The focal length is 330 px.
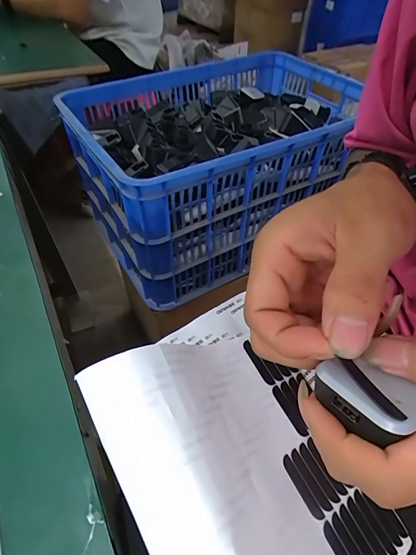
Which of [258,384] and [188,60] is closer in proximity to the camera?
[258,384]

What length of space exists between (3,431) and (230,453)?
0.491 feet

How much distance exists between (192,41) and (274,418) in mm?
1930

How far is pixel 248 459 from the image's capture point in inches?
7.53

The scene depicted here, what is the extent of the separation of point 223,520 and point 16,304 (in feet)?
0.73

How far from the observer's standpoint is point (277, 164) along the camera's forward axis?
578mm

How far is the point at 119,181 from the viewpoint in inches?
18.48

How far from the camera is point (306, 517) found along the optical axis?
0.623 feet

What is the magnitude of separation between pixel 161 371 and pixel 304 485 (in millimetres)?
117

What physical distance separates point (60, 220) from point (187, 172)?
1176mm

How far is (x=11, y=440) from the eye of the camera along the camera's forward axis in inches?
8.41

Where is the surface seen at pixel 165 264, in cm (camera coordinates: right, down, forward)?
(-7.6, -2.3, 59.2)

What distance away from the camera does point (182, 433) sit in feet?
0.55

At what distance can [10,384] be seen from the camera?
0.772 feet

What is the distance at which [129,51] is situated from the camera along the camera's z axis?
1.43 meters

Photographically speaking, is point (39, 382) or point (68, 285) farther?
point (68, 285)

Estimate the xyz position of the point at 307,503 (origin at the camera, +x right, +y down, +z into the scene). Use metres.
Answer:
(0.059, 0.134, 0.198)

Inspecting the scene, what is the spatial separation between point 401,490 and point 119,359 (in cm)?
13.3

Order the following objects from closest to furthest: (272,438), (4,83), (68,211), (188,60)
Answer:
(272,438) → (4,83) → (68,211) → (188,60)

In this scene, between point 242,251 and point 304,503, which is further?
point 242,251

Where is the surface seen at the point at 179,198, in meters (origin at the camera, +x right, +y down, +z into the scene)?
(-0.044, -0.123, 0.515)

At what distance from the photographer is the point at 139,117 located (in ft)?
2.29

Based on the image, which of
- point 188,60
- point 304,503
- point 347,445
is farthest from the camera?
point 188,60
